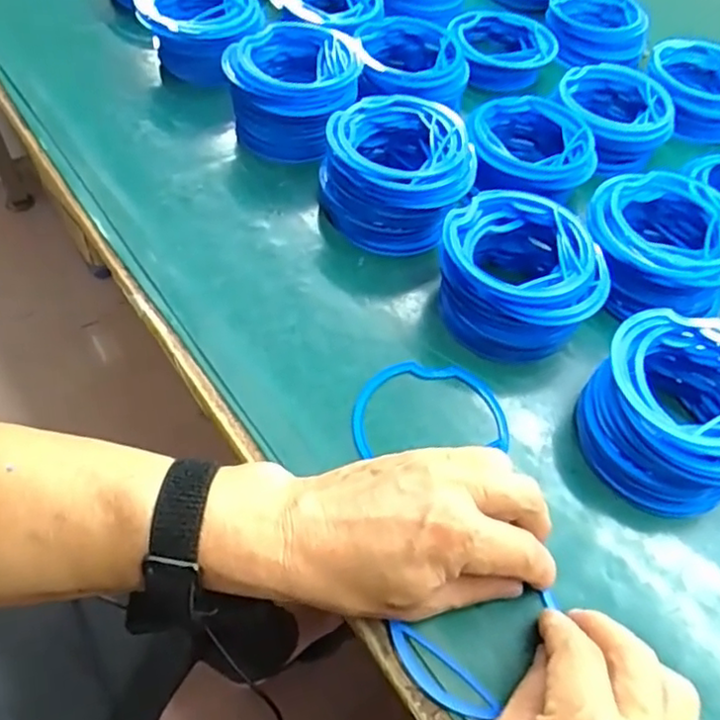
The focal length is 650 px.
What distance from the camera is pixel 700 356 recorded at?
15.82 inches

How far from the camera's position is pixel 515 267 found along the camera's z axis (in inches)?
18.86

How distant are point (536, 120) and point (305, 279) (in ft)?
0.837

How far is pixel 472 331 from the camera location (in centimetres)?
42.8

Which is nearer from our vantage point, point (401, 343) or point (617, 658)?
point (617, 658)

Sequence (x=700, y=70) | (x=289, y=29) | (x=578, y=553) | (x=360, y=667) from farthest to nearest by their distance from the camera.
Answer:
(x=360, y=667), (x=700, y=70), (x=289, y=29), (x=578, y=553)

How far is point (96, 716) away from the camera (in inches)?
18.64

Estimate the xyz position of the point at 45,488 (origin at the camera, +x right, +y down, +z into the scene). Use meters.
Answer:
(-0.141, 0.057, 0.291)

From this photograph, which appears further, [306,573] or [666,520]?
[666,520]

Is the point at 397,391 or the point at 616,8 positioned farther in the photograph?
the point at 616,8

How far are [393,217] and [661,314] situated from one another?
0.621 ft

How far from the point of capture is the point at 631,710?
264mm

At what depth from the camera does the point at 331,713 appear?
969 mm

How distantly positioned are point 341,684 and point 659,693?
0.802 metres

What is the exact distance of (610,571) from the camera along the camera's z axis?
35.8cm

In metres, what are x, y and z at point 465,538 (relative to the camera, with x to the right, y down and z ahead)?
(0.047, 0.080, 0.292)

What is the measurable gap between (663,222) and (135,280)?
39.4 cm

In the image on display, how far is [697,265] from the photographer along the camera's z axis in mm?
441

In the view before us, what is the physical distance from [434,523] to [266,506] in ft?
0.255

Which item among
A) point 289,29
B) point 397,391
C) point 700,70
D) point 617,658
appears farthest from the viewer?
point 700,70

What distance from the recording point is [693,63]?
632 mm

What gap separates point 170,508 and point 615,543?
243 millimetres

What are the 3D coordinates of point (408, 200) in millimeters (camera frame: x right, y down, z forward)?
(34, -112, 456)
